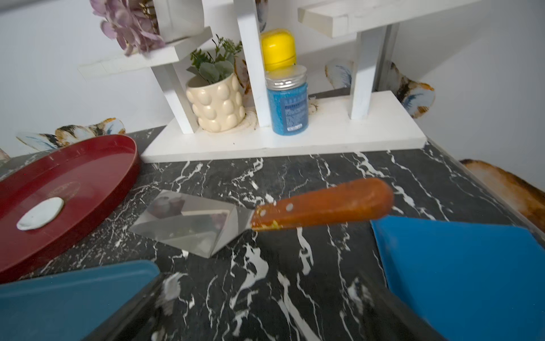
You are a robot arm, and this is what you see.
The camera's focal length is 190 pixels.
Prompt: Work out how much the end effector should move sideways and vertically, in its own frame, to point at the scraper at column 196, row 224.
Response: The gripper should go 9.1 cm left and 8.0 cm down.

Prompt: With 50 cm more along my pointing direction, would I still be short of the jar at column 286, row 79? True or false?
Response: False.

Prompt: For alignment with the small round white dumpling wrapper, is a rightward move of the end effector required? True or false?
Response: False.

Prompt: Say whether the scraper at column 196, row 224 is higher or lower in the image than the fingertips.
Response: In the image, the scraper at column 196, row 224 appears higher than the fingertips.

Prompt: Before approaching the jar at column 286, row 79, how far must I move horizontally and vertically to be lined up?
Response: 2.8 cm right and 7.7 cm up, roughly.

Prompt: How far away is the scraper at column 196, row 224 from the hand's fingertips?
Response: 18.0 cm from the fingertips.

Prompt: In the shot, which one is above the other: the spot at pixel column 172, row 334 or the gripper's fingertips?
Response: The gripper's fingertips appear above the spot at pixel column 172, row 334 in the shot.

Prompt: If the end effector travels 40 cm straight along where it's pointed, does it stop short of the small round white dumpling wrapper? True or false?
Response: False.

